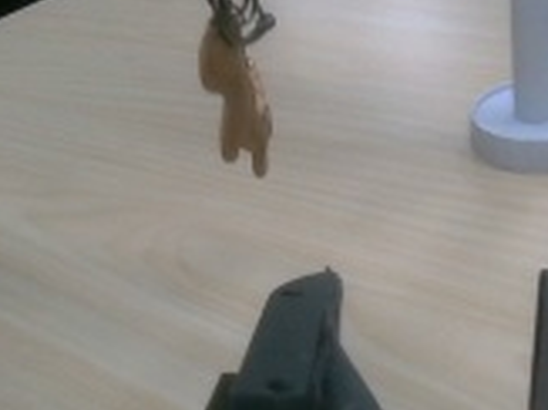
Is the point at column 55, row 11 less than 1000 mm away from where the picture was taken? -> Yes.
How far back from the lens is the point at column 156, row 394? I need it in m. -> 0.242 m, roughly.
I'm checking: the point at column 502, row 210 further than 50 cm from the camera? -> No.
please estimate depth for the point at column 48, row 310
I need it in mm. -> Close to 294 mm.
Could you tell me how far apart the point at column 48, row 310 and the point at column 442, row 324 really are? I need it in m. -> Close to 0.153 m.
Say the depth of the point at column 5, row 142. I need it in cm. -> Around 43.2 cm.
